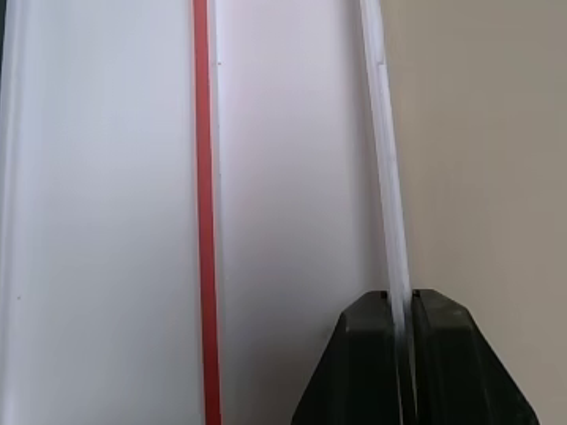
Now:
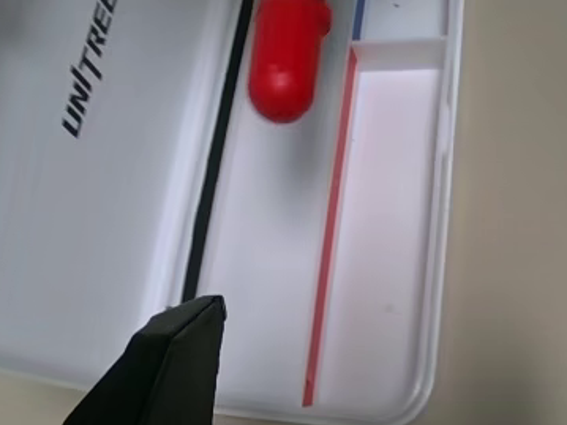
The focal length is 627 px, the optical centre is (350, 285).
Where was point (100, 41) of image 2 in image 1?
out of view
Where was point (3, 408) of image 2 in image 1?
out of view
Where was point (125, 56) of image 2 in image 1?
out of view
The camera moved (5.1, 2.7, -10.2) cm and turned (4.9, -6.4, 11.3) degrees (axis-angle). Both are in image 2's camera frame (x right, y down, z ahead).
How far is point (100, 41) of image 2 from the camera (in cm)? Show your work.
Same point in image 1: out of view, so can't triangulate
Depth: about 19.9 cm
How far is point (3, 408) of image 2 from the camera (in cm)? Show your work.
Same point in image 1: out of view, so can't triangulate
Depth: about 22.2 cm
